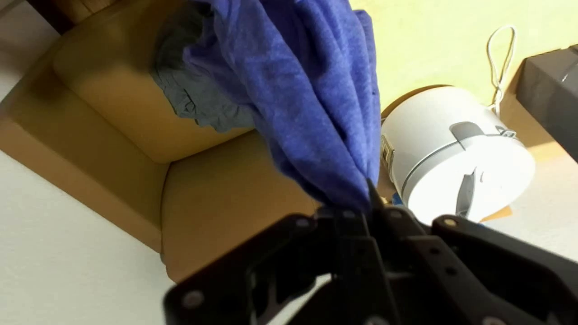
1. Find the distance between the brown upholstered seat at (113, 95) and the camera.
about 1046mm
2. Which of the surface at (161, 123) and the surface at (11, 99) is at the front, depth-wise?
the surface at (11, 99)
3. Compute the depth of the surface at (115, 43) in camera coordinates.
about 952mm
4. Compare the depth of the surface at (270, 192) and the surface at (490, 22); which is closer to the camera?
the surface at (490, 22)
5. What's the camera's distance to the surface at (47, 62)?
about 1004mm
